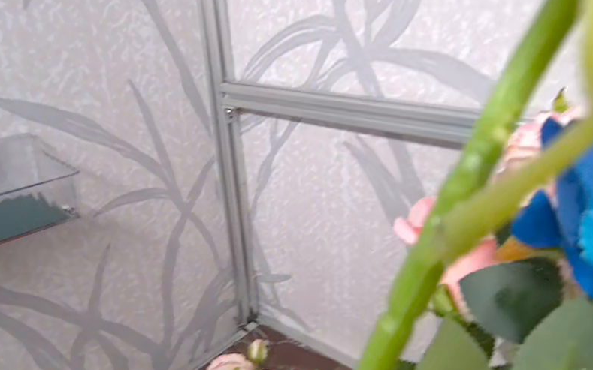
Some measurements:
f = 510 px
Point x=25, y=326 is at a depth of 67.0cm.
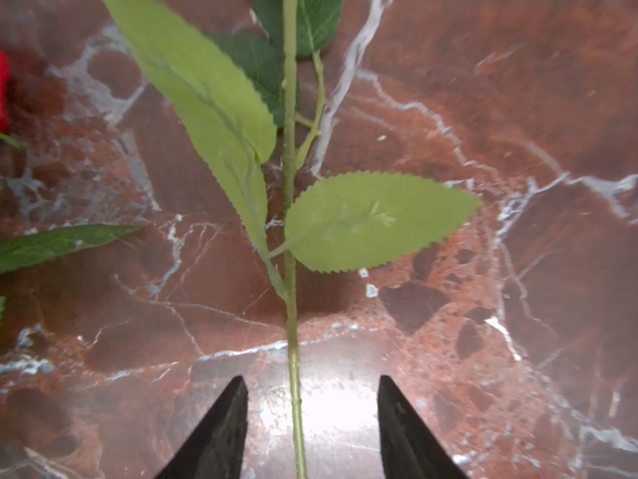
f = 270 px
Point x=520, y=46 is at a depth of 11.7cm.
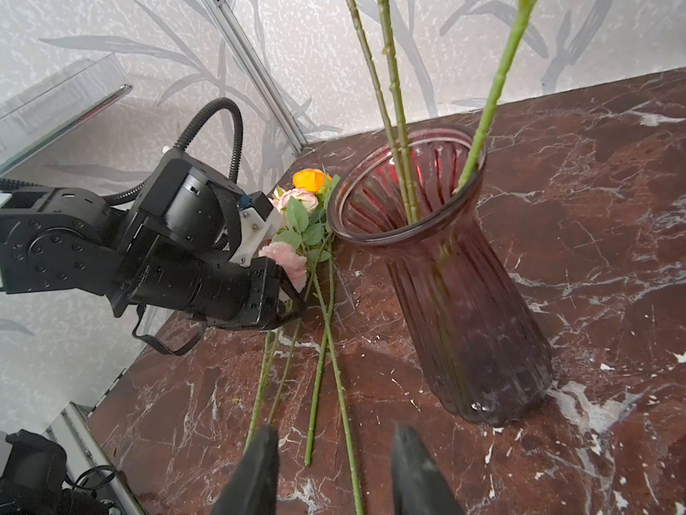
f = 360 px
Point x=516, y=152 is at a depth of 51.5cm.
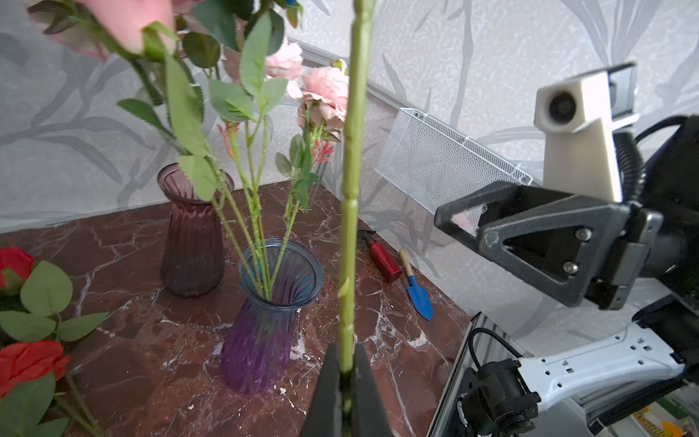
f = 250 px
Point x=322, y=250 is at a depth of 67.9cm.
